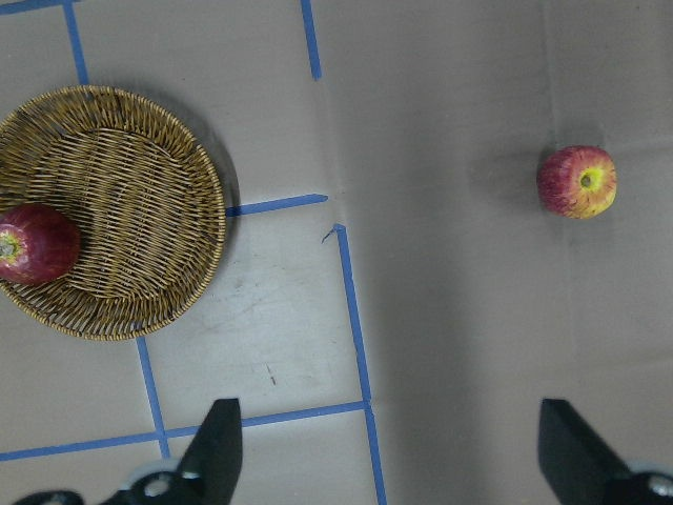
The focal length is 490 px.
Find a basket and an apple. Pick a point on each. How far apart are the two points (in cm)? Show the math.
Basket: at (99, 153), depth ≈ 50.3 cm
Apple: at (578, 176), depth ≈ 45.4 cm
Difference across the image ≈ 47.2 cm
Depth difference = 50.3 − 45.4 = 4.9 cm
Total distance = √(difference across the image² + depth difference²) = √(47.2² + 4.9²) = 47.5 cm
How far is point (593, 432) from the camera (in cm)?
12.5
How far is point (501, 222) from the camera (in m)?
0.522
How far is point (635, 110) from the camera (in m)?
0.508
